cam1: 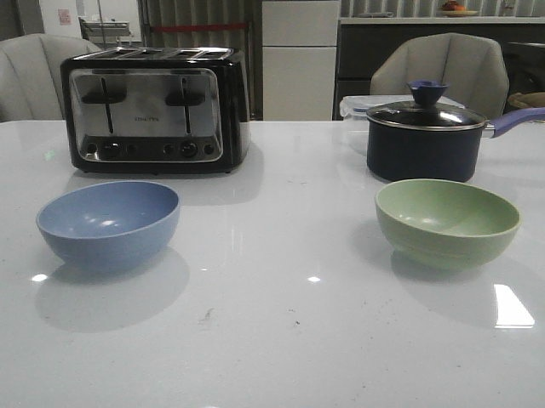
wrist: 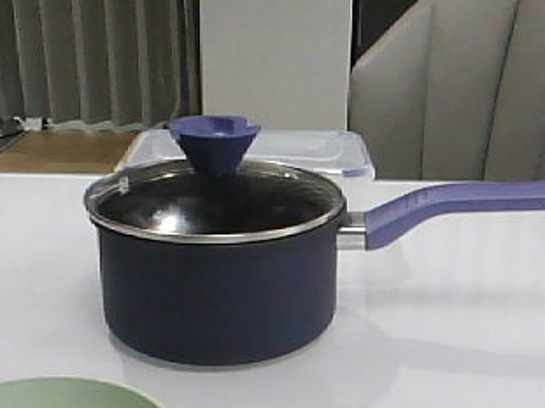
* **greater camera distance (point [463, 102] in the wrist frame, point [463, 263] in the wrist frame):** point [463, 102] in the wrist frame
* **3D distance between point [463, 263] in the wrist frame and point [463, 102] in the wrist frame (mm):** 975
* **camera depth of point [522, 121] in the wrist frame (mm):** 1586
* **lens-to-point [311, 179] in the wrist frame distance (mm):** 607
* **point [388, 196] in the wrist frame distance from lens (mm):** 883
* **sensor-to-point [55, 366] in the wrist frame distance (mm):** 544
